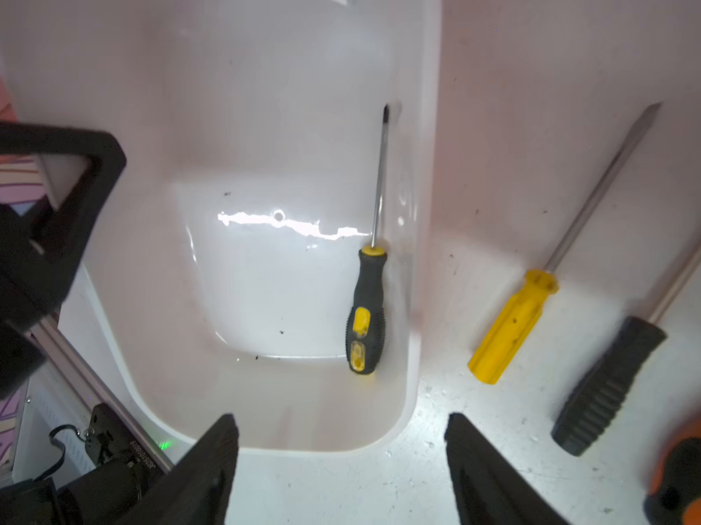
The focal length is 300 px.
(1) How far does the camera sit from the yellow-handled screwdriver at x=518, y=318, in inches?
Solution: It's roughly 6.4 in from the lens.
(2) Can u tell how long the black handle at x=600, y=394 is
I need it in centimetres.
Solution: 7.2 cm.
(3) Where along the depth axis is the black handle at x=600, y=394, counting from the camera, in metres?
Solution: Looks like 0.147 m.
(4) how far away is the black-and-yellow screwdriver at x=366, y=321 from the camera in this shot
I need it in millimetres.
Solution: Looks like 186 mm.
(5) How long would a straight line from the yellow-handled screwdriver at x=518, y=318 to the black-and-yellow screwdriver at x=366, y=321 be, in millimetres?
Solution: approx 86 mm
